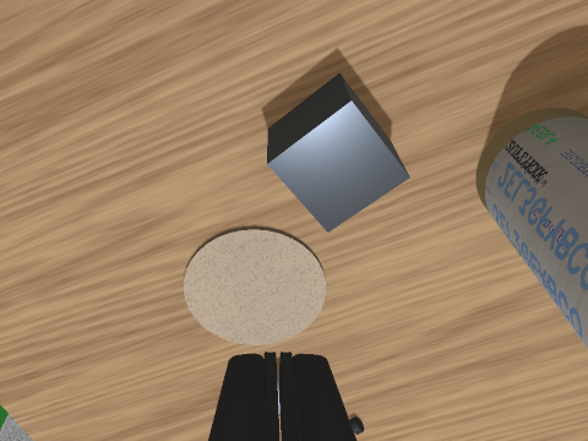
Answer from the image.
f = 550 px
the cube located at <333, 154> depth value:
247 millimetres
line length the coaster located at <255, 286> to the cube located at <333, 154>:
117 millimetres
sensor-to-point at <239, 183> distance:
303 millimetres
